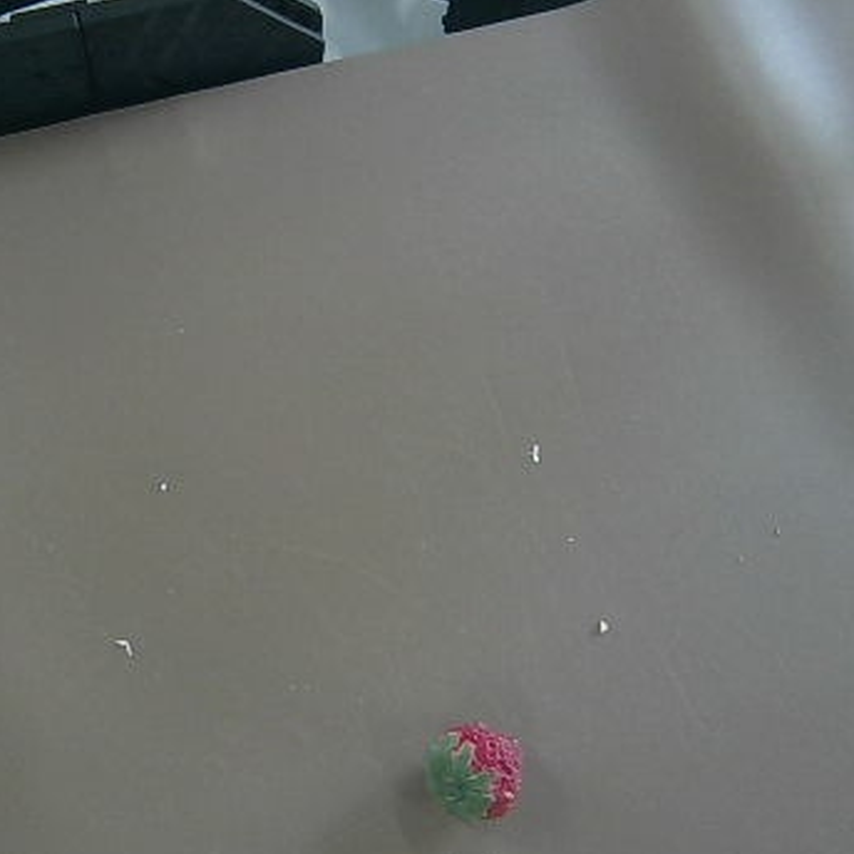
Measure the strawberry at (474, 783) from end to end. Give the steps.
True size ≈ 3.1 cm
Endpoints: (474, 723), (474, 820)
Size in the image = 820 − 723 = 97 px
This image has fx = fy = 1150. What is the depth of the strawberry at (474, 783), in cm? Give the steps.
Depth = focal length × true size / size in the image = 1150 × 3.1 / 97 = 36.8 cm
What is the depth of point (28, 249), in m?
0.487
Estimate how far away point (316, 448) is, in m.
0.456
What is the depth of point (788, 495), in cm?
45.0
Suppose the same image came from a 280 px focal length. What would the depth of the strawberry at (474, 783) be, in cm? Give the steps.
Depth = focal length × true size / size in the image = 280 × 3.1 / 97 = 8.9 cm
